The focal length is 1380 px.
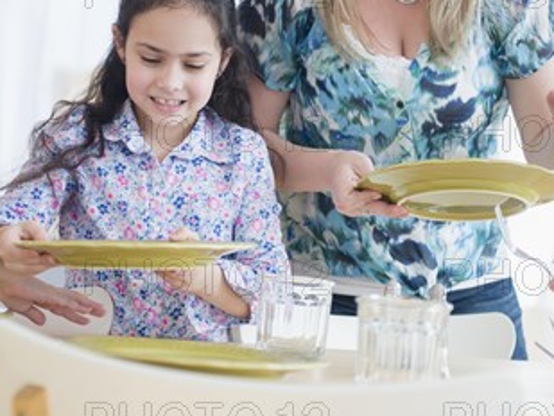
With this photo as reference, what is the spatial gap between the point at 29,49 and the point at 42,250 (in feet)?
17.3

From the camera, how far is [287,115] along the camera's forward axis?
2.25 meters

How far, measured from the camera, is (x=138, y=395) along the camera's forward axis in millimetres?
1064

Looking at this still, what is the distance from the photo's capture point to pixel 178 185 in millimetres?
2027

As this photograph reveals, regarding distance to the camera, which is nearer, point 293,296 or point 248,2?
point 293,296

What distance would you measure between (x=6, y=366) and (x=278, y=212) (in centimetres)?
100

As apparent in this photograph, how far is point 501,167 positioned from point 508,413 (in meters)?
0.54

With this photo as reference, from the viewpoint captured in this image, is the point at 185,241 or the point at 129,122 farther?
the point at 129,122

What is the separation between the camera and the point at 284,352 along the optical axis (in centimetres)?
165

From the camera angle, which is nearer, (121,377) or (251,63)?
(121,377)

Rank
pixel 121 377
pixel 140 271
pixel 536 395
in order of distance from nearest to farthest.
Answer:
pixel 121 377
pixel 536 395
pixel 140 271

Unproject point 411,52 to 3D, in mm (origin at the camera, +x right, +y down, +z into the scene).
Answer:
(208, -240, 2139)

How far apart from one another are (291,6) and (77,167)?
17.0 inches

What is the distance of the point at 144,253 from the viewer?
5.10ft

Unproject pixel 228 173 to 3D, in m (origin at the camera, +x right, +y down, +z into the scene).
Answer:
(-0.07, -0.05, 2.06)

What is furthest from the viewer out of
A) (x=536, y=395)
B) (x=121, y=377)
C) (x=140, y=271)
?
(x=140, y=271)

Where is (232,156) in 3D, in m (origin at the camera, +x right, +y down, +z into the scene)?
(-0.07, -0.08, 2.06)

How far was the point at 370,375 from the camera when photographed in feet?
4.94

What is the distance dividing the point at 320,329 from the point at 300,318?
30mm

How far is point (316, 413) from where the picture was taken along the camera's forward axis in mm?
1078

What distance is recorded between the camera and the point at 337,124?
2.15m

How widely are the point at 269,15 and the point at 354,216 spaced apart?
0.36 m

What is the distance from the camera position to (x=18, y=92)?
6718mm
